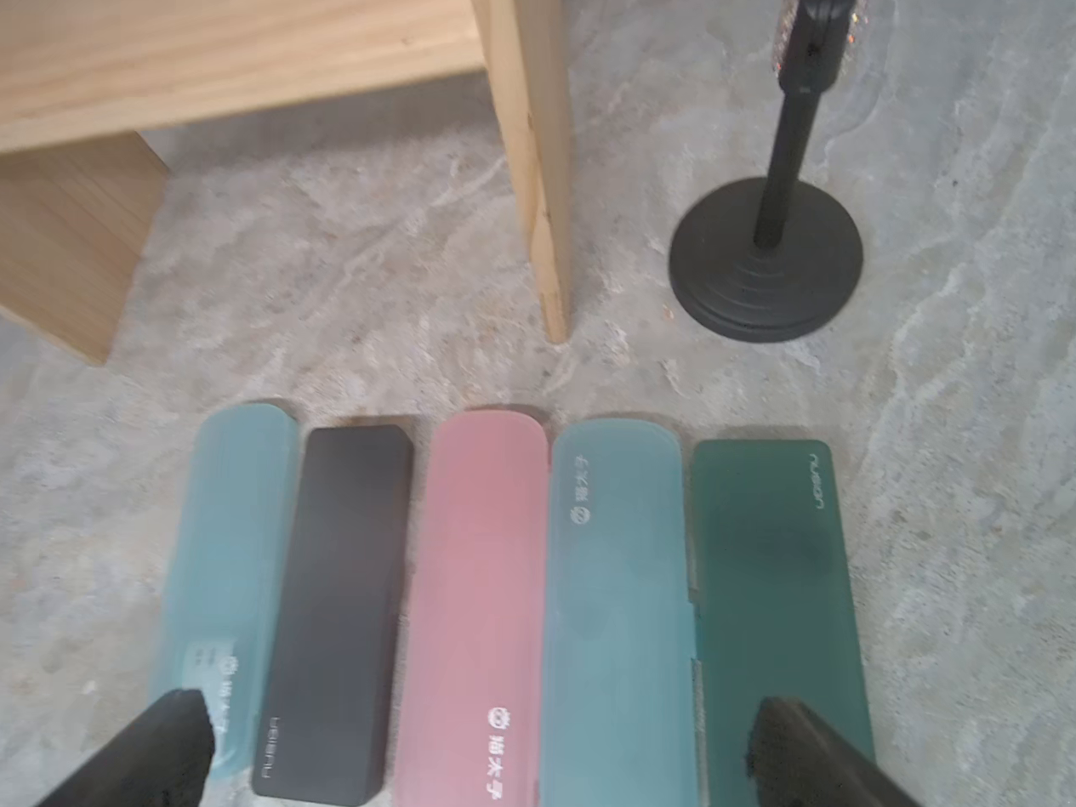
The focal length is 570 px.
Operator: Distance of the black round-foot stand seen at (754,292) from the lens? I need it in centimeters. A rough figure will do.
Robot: about 35 centimeters
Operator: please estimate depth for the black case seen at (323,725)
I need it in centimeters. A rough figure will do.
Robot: about 32 centimeters
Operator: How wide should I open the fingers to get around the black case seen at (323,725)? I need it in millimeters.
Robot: about 74 millimeters
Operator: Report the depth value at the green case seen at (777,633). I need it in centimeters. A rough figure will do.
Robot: about 28 centimeters
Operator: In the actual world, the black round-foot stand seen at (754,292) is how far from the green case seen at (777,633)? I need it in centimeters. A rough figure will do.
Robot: about 18 centimeters
